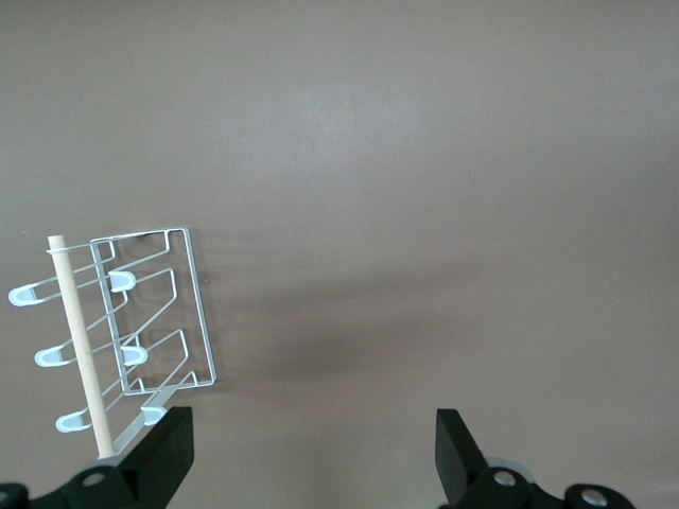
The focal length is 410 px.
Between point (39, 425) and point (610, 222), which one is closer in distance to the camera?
point (610, 222)

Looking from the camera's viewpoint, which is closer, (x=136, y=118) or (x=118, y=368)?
(x=136, y=118)

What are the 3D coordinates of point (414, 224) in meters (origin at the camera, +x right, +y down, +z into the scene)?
(0.097, -0.047, 0.560)

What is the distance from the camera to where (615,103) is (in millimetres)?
535

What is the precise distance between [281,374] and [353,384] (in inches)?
4.15

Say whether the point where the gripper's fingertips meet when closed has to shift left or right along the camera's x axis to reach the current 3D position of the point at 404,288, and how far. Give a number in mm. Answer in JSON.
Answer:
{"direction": "right", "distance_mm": 97}

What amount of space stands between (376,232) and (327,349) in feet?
0.592

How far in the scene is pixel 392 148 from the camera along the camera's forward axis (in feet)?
1.782

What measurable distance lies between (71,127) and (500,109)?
0.563m

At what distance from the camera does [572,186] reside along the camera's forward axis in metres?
0.552

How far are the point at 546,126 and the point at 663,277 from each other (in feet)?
0.895

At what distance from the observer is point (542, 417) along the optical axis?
0.608m

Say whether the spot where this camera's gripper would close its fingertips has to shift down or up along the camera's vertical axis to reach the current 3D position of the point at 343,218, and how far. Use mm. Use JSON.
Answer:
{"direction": "up", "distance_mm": 117}

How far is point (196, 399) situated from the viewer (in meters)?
0.600

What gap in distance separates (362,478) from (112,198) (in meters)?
0.542

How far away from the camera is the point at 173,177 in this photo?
547 millimetres

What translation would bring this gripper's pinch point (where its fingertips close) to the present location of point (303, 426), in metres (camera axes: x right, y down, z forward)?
(-0.047, 0.187, 0.444)

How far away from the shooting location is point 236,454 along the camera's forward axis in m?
0.615

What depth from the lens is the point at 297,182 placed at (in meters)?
0.550

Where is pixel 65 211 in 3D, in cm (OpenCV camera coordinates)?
(-37.7, -6.5, 55.4)

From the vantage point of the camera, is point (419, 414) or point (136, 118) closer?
point (136, 118)

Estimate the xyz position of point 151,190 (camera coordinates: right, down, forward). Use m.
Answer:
(-0.258, -0.092, 0.550)

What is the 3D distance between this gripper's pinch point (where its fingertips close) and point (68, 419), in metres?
0.408

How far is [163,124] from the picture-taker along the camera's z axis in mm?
536

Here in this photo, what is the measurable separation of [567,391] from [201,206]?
589 millimetres
